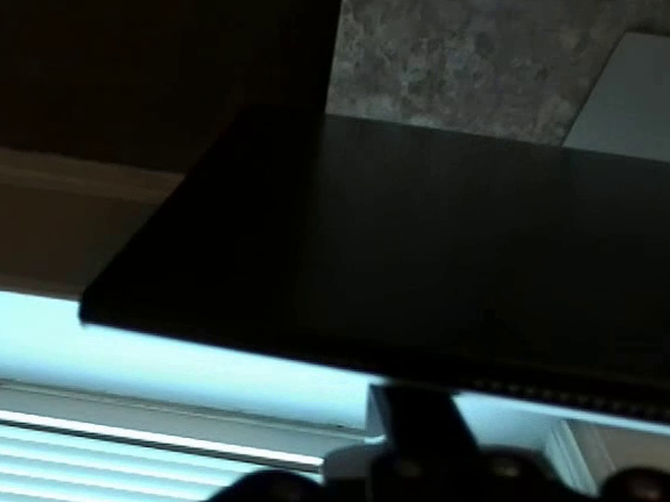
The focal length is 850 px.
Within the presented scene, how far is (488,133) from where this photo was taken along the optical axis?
0.593 metres

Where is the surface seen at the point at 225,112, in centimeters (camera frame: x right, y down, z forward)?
(-14.7, -18.3, 114.5)

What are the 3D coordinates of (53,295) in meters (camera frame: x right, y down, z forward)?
(-0.234, 0.037, 0.691)

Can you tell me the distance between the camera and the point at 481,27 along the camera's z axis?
1.870ft

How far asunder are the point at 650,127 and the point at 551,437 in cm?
27.4

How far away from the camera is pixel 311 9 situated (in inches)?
43.25

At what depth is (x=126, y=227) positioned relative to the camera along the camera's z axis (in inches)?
39.20

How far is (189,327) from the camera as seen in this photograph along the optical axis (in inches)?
5.79

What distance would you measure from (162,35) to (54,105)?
178 millimetres

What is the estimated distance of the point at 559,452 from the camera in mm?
700

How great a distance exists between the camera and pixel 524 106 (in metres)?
0.587

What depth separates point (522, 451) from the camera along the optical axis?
0.731 meters

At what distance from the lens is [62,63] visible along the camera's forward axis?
112.0 centimetres

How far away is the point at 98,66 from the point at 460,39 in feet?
2.237

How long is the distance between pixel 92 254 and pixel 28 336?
7.87 inches

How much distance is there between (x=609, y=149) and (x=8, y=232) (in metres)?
0.631

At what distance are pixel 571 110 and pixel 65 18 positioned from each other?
0.744 m

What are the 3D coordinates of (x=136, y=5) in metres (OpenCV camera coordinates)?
(-0.252, -0.310, 1.092)
